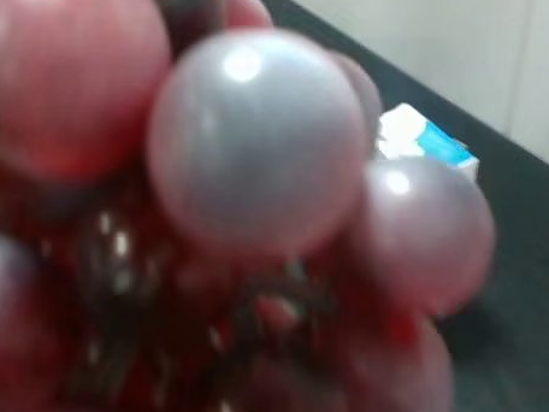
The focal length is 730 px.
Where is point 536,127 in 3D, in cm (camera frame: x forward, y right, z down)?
(52.7, 18.8, -5.7)

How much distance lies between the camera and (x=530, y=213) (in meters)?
0.498

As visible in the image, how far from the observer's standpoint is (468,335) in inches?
17.05

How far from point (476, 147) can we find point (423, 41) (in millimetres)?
98

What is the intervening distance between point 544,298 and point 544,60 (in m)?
0.162

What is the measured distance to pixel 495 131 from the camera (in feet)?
1.830

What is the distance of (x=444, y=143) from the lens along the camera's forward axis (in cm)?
38.5

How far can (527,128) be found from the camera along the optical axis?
21.06 inches

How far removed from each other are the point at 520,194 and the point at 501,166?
30mm

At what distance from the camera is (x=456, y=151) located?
38.0cm

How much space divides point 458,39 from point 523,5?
0.067 meters

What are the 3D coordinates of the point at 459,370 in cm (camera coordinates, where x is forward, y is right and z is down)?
(41.7, 10.5, 9.4)

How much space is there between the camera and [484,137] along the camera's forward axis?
554 mm

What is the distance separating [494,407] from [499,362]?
0.030 m

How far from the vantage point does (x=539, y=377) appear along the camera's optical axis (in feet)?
1.353

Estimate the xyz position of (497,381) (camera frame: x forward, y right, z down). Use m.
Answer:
(0.411, 0.126, 0.099)

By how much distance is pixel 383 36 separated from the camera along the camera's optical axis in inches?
24.34

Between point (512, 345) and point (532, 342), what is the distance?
0.012m
